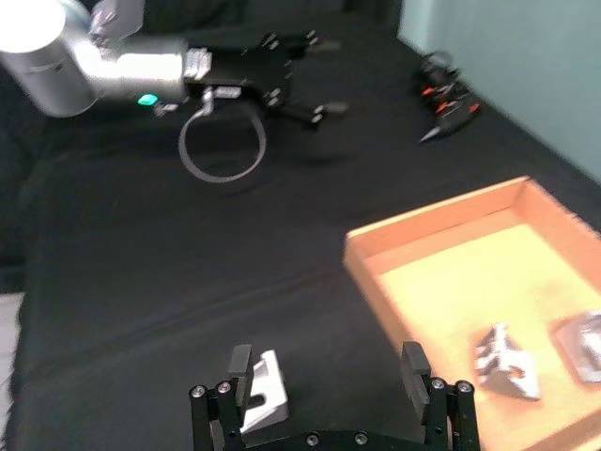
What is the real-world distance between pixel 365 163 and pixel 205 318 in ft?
0.837

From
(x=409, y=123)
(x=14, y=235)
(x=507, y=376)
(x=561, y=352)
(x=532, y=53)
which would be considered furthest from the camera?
(x=14, y=235)

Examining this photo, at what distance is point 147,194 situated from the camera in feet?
1.304

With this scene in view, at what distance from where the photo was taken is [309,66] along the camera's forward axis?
59.9cm

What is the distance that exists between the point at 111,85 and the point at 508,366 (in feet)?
1.267

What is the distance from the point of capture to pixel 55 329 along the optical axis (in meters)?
0.298

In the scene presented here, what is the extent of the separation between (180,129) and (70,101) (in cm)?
15.2

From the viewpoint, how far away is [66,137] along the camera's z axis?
0.461 meters

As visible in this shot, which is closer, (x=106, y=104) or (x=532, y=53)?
(x=106, y=104)

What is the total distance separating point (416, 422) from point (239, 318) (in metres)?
0.153

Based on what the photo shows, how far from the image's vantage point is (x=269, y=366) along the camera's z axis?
0.788 ft

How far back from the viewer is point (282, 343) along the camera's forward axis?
0.959ft

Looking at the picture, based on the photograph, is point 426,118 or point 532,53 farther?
point 532,53

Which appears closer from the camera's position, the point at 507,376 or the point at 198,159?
the point at 507,376

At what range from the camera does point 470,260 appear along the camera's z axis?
0.348 m

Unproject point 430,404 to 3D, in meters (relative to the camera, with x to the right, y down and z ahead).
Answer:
(0.046, 0.062, 0.128)

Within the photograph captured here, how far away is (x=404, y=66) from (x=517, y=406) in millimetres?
515

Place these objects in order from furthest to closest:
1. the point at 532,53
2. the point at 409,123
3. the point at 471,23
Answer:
the point at 471,23 → the point at 532,53 → the point at 409,123

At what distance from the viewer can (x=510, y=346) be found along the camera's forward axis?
0.278 m

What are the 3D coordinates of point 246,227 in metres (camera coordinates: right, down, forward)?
(-0.053, 0.002, 0.369)

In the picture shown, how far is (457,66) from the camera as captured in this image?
0.936 metres

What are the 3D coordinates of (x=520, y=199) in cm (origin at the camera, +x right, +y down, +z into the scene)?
(22.7, -2.7, 37.7)

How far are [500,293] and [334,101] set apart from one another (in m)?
0.339
